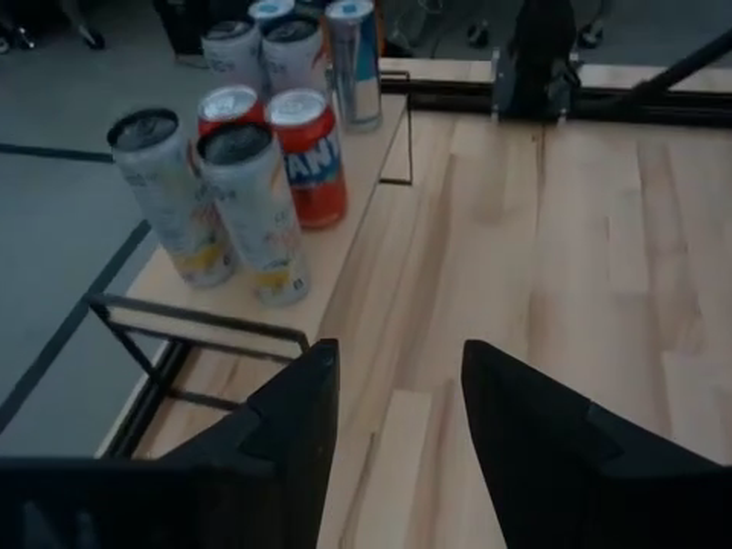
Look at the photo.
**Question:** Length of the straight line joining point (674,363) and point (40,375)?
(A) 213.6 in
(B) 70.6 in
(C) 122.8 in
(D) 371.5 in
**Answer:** B

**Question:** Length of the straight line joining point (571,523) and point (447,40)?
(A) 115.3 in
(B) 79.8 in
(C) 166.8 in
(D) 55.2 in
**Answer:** A

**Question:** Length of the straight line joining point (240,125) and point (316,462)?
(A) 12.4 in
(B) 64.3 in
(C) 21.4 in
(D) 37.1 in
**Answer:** A

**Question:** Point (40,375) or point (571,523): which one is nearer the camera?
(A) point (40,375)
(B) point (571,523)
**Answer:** B

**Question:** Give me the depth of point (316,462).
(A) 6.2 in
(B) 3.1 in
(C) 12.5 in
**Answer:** B

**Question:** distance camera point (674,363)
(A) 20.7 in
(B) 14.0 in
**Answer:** A

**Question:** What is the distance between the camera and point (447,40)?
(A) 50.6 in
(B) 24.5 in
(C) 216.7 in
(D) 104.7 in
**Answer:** D

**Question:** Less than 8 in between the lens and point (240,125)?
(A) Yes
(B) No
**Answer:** B

